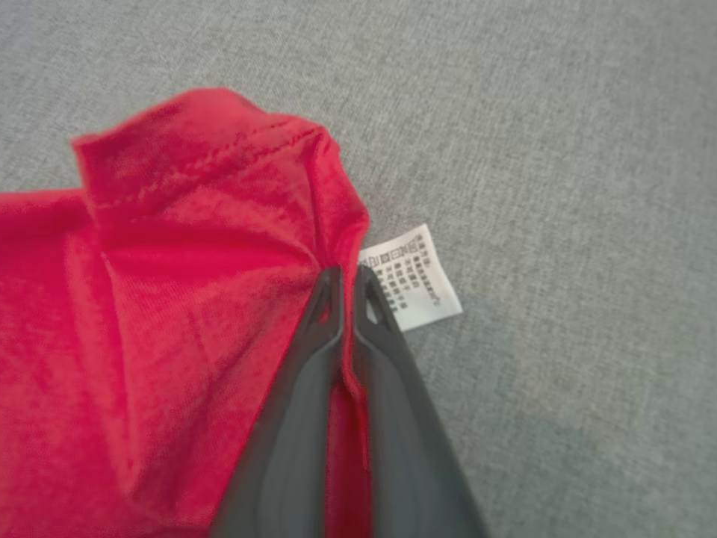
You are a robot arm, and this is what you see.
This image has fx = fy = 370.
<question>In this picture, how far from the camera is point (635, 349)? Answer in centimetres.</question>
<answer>10.3 centimetres or so.</answer>
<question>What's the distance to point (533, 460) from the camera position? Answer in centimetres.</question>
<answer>Looks like 9.5 centimetres.</answer>
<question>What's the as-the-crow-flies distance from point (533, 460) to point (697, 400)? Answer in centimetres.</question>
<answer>It comes to 5.2 centimetres.</answer>
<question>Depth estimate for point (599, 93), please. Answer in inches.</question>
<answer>Roughly 4.8 inches from the viewpoint.</answer>
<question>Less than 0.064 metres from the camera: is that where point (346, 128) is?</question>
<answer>no</answer>
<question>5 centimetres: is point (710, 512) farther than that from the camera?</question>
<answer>yes</answer>
